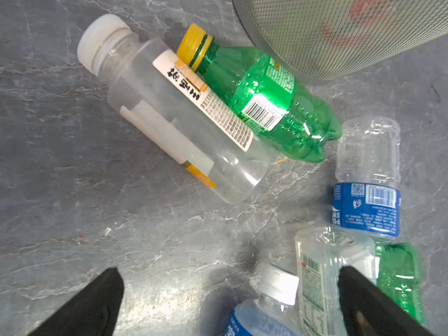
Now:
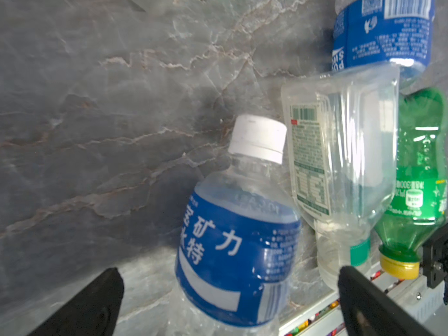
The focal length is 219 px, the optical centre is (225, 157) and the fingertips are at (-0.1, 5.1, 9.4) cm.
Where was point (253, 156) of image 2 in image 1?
[275, 298]
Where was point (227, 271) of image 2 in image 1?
out of view
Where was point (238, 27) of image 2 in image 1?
[270, 191]
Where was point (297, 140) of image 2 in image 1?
[305, 279]
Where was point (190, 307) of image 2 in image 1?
out of view
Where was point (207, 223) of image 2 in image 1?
out of view
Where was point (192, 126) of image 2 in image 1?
[234, 259]
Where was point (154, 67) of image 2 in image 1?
[217, 220]
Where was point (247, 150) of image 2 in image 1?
[271, 293]
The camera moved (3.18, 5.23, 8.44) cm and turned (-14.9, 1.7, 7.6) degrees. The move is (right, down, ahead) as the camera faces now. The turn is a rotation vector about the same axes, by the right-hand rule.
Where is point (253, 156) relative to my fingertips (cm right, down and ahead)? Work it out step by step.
Same point in image 1: (275, 298)
Lens distortion: small, but non-square pixels can throw off triangulation
Depth ≈ 11.4 cm
Right of the camera = (x - centre x) * depth / focal length = (253 - 225) * 11.4 / 219 = 1.5 cm
Down from the camera = (y - centre y) * depth / focal length = (156 - 157) * 11.4 / 219 = -0.1 cm
Offset = (right, down, depth) - fingertips = (1.5, -0.1, 11.4) - (-0.1, 5.1, 9.4) = (1.6, -5.2, 2.0) cm
Between the fingers? no
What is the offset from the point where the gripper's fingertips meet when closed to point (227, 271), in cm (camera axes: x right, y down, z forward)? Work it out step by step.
Same point in image 1: out of view, so can't triangulate
Depth ≈ 9.6 cm
Right of the camera ≈ 0.1 cm
Down from the camera ≈ 4.7 cm
Offset = (right, down, depth) - fingertips = (0.1, 4.7, 9.6) - (-0.1, 5.1, 9.4) = (0.2, -0.4, 0.2) cm
Between the fingers? yes
